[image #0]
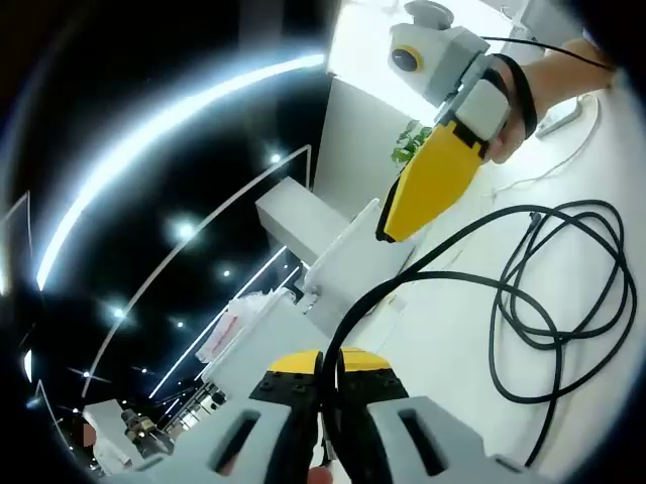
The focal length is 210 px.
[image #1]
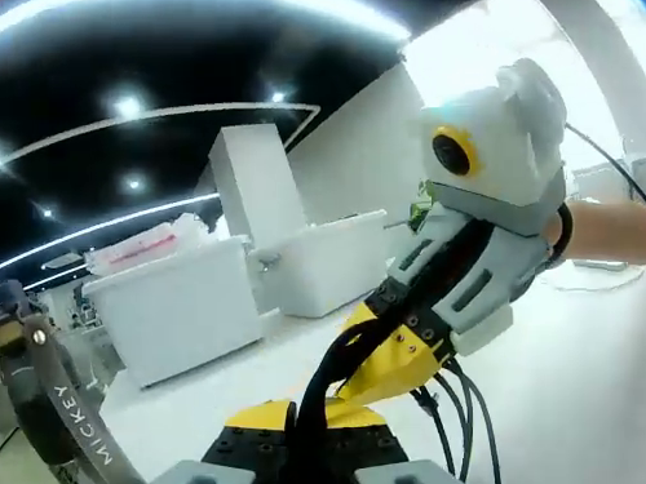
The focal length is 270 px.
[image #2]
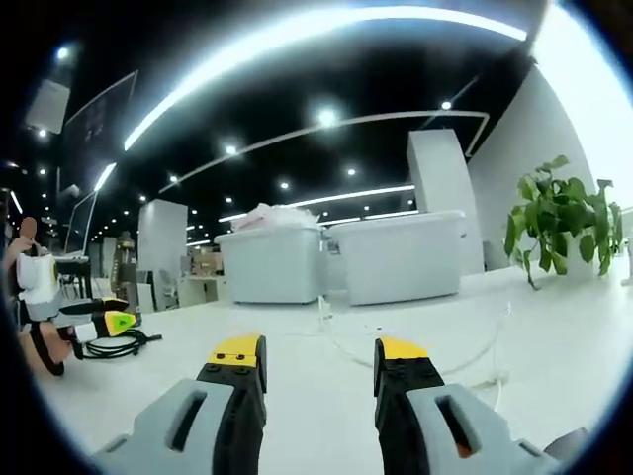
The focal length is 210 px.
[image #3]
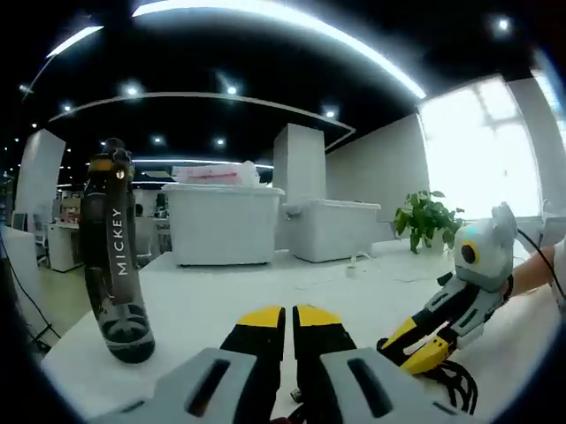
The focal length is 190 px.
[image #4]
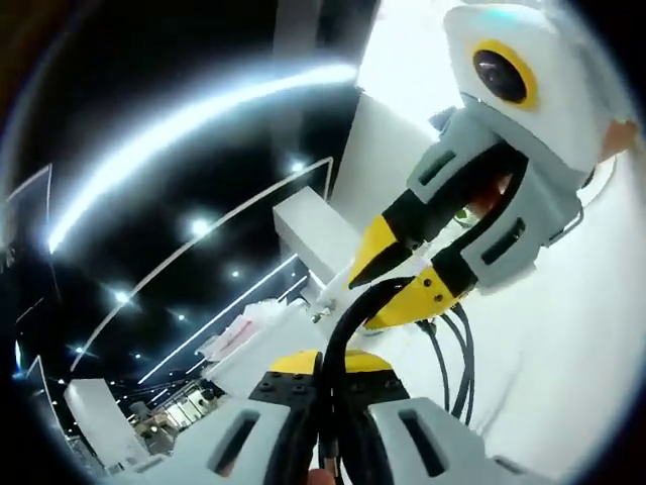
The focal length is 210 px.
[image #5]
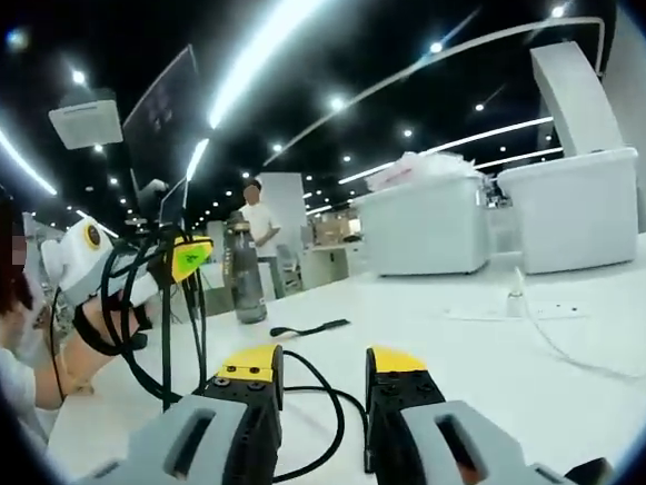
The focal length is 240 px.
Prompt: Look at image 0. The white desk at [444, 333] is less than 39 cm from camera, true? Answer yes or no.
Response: Yes

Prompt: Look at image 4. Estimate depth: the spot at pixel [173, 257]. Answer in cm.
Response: Looks like 227.4 cm.

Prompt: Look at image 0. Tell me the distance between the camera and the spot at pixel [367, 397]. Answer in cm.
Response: Close to 6.1 cm.

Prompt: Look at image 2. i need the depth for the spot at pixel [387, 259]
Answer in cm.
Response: The depth is 57.1 cm.

